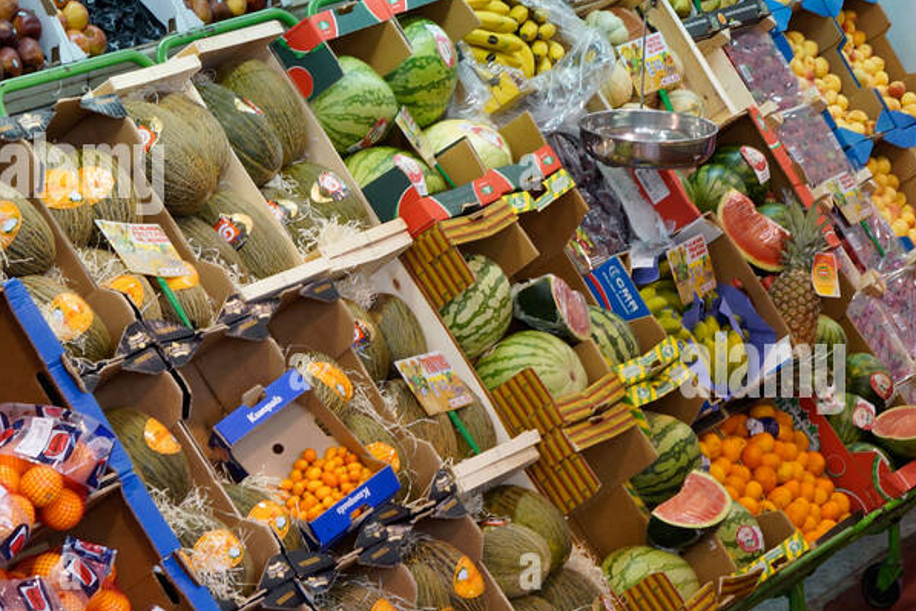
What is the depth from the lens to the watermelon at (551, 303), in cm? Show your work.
Edges: (513, 307), (588, 308)
Real size parallel to the image plane ~ 19.0 cm
Size in the image = sqrt((588 - 513)**2 + (308 - 307)**2) = 75 px
Focal length ~ 2370 px
Distance from the camera = focal length * real size / size in the image = 2370 * 19.0 / 75 = 600.4 cm
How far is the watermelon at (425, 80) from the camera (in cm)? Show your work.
Edges: (422, 19), (423, 128)
Real size parallel to the image plane ~ 28.7 cm
Size in the image = sqrt((423 - 422)**2 + (128 - 19)**2) = 109 px
Distance from the camera = focal length * real size / size in the image = 2370 * 28.7 / 109 = 624.0 cm
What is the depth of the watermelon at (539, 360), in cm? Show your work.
Edges: (476, 363), (589, 381)
Real size parallel to the image plane ~ 28.6 cm
Size in the image = sqrt((589 - 476)**2 + (381 - 363)**2) = 114 px
Distance from the camera = focal length * real size / size in the image = 2370 * 28.6 / 114 = 594.6 cm
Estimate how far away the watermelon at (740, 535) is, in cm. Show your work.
Edges: (727, 513), (760, 560)
Real size parallel to the image plane ~ 15.2 cm
Size in the image = sqrt((760 - 727)**2 + (560 - 513)**2) = 57 px
Distance from the camera = focal length * real size / size in the image = 2370 * 15.2 / 57 = 632.0 cm
